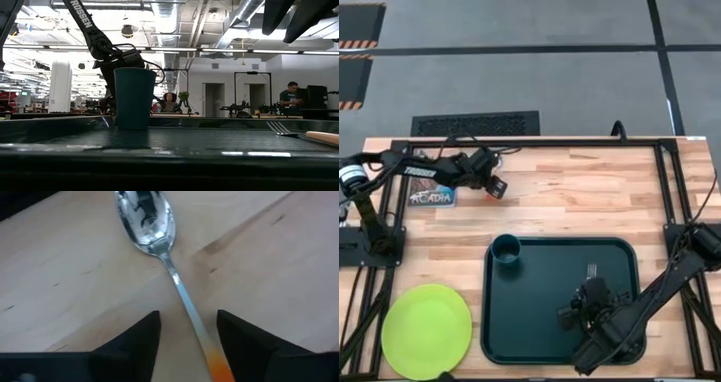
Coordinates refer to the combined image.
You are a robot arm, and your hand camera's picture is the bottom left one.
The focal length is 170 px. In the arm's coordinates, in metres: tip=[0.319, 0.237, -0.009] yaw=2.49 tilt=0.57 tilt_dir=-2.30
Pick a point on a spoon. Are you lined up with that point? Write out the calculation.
Spoon: at (146, 215)
Going straight down, the gripper lands at: (186, 318)
Gap right in the picture ≈ -0.027 m
Gap up in the picture ≈ 0.061 m
Picture right, in the arm's axes = (cos(yaw), sin(yaw)) = (cos(2.49), sin(2.49)) = (-0.795, 0.606)
Picture up, in the arm's axes = (-sin(yaw), cos(yaw)) = (-0.606, -0.795)
Move = gap right * picture right + gap up * picture up = -0.027 * (-0.795, 0.606) + 0.061 * (-0.606, -0.795) = (-0.016, -0.065) m
Goal = tip + move = (0.319, 0.237) + (-0.016, -0.065) = (0.303, 0.172) m
Length of the move = sqrt((-0.016)^2 + (-0.065)^2) = 0.067 m
Lined up (within 0.02 m)? 0.067 >= 0.02, so no
